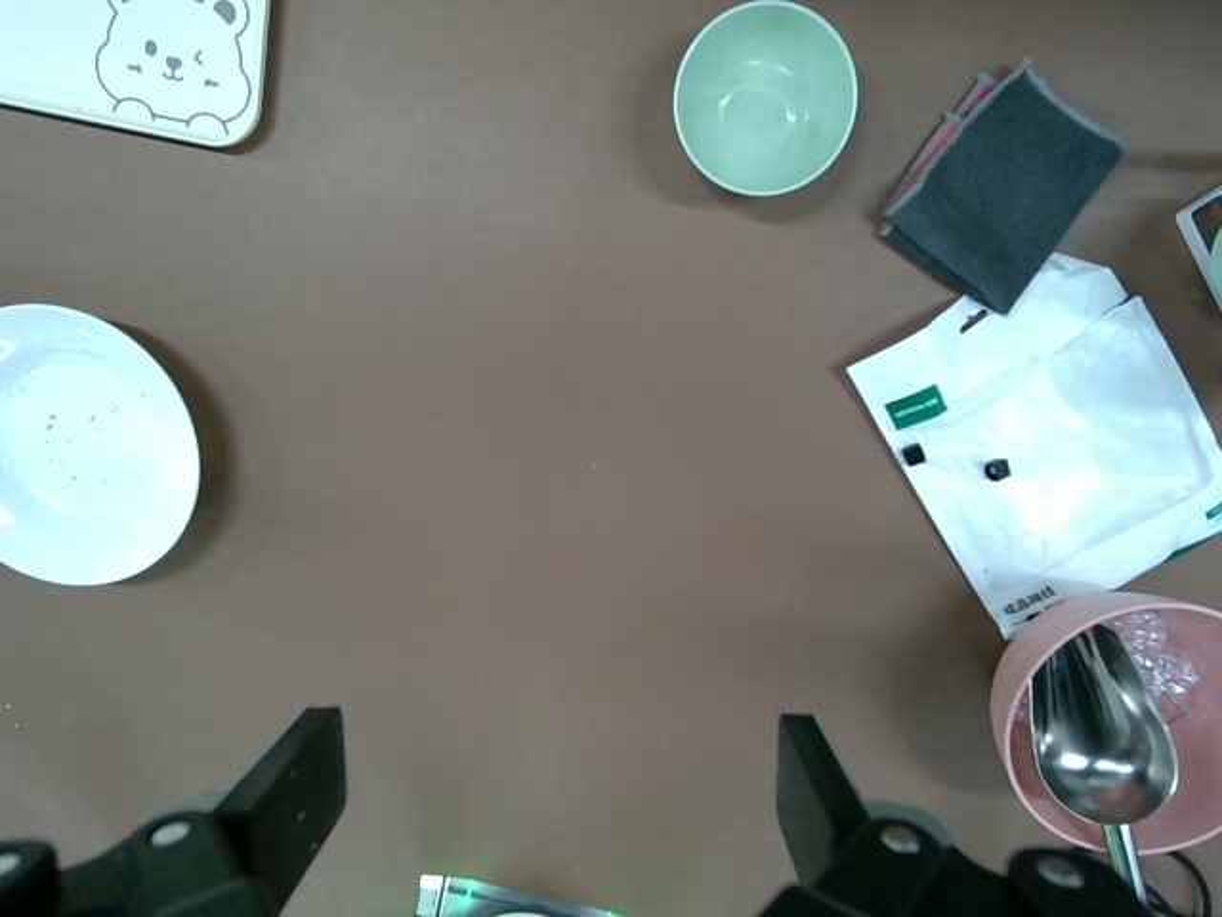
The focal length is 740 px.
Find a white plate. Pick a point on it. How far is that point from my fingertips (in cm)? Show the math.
Where the fingertips would meet: at (567, 731), depth ≈ 16.4 cm
White plate: at (100, 449), depth ≈ 59.5 cm
Ahead = object depth − fingertip depth = 59.5 − 16.4 = 43.1 cm
Right of the fingertips ≈ -40.8 cm
Down from the fingertips ≈ -6.9 cm
Total distance = √(ahead² + right² + down²) = √(43.1² + (-40.8)² + (-6.9)²) = 59.7 cm
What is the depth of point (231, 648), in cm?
63.3
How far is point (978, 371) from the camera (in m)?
0.56
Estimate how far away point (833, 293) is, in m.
0.56
